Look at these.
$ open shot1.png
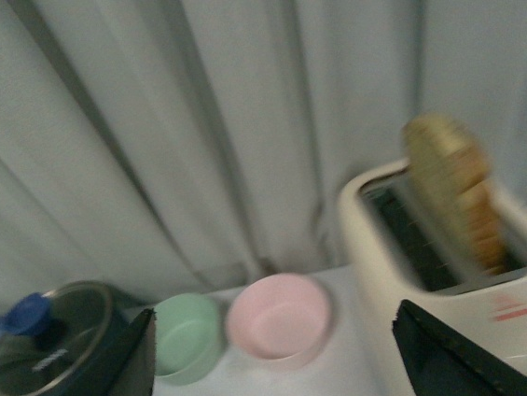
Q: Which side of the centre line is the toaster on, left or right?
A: Right.
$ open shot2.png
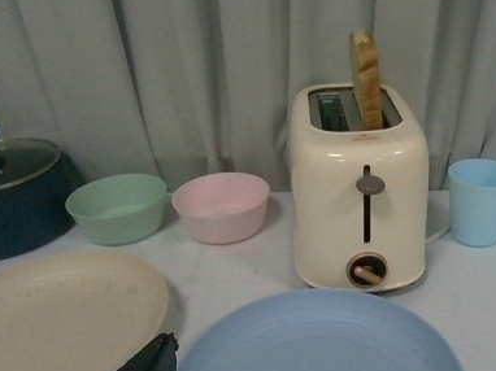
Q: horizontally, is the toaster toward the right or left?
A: Right.
